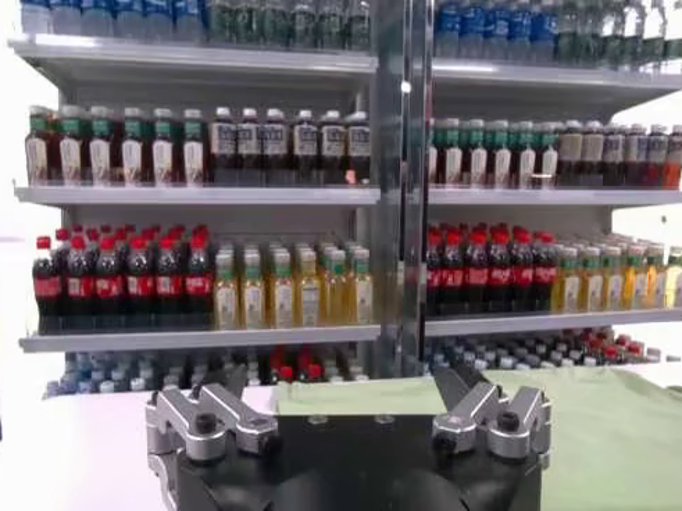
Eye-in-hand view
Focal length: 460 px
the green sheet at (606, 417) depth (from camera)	57 cm.
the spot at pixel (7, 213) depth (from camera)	152 cm.
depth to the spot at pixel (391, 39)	112 cm.
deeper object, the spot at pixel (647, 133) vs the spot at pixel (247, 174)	The spot at pixel (647, 133).
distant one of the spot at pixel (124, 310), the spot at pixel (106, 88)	The spot at pixel (106, 88).
